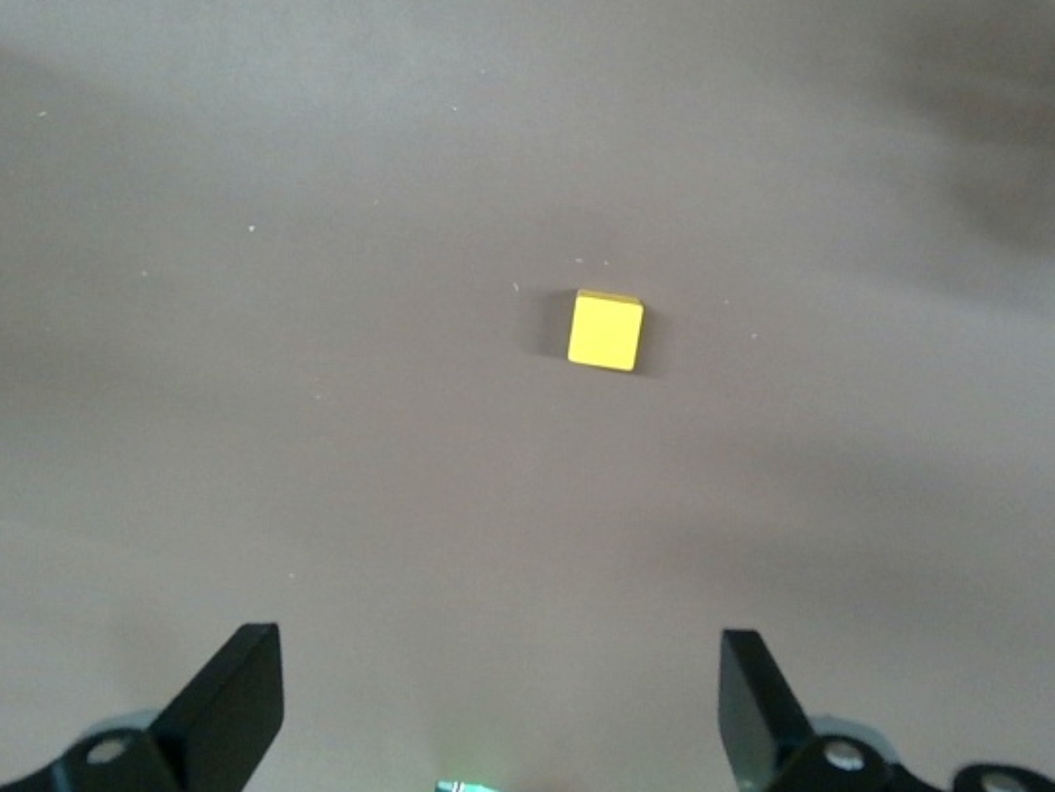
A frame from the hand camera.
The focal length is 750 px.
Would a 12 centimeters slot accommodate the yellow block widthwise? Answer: Yes
